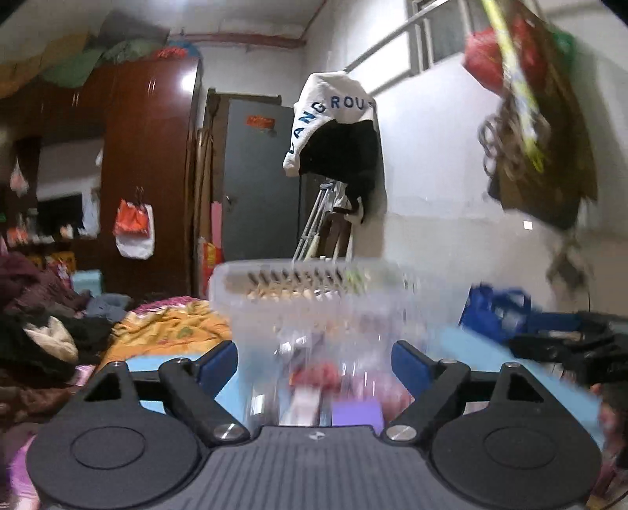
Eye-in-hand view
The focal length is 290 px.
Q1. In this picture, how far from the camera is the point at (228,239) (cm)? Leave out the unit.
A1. 266.4

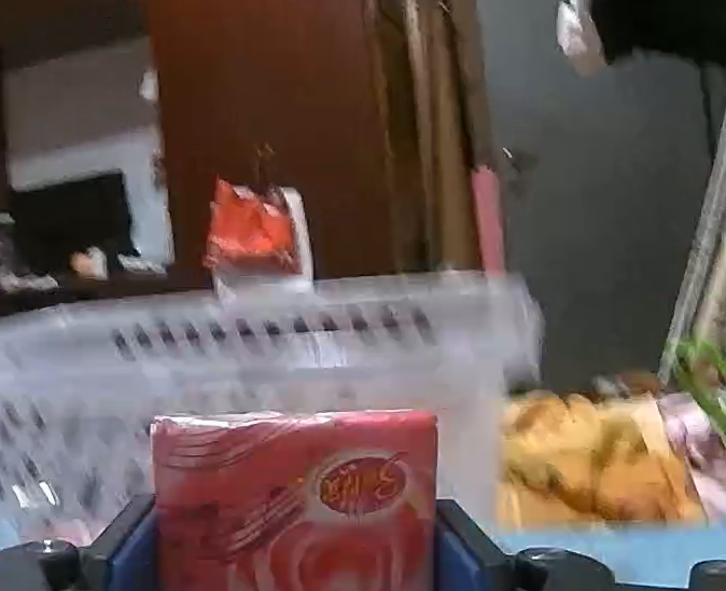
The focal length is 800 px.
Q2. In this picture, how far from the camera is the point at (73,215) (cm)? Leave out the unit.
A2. 312.9

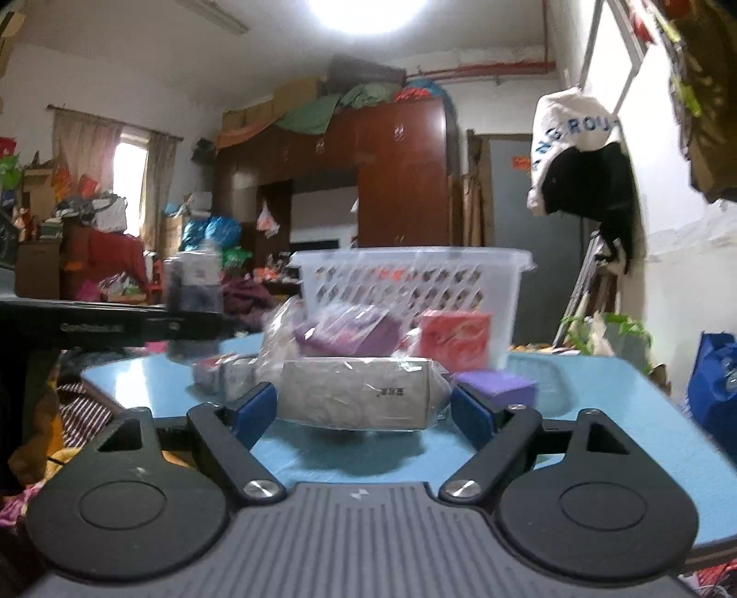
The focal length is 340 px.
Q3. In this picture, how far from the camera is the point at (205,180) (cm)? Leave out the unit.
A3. 377.0

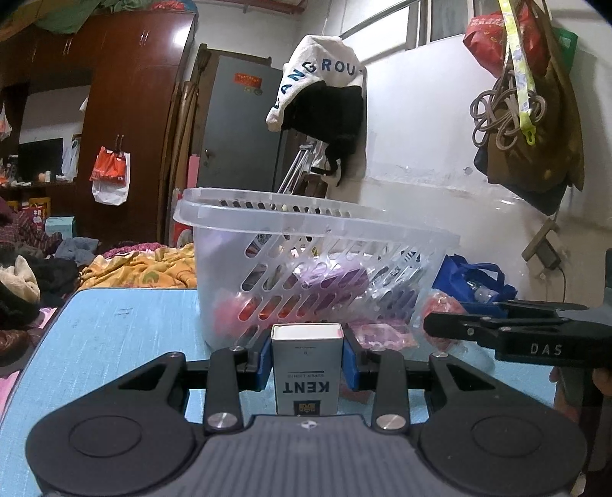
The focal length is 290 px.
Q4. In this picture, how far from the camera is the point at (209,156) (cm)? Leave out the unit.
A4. 239.3

